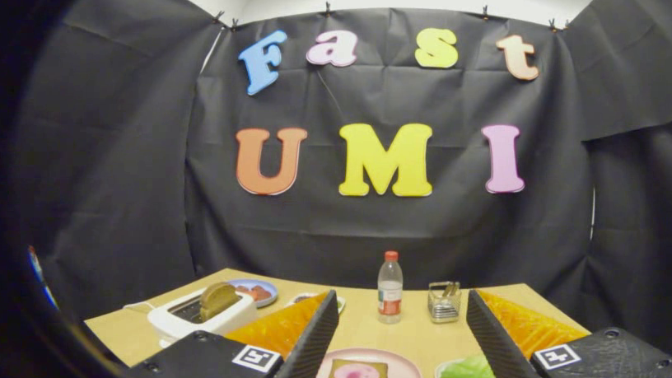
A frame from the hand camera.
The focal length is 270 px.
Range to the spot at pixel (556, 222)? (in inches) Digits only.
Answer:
30.4
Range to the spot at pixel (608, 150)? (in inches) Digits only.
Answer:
23.3
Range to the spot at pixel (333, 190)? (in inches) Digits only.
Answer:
40.1
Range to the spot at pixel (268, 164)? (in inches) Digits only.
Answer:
41.4
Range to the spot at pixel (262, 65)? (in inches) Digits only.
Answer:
41.7
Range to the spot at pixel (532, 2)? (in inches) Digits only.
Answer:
30.4
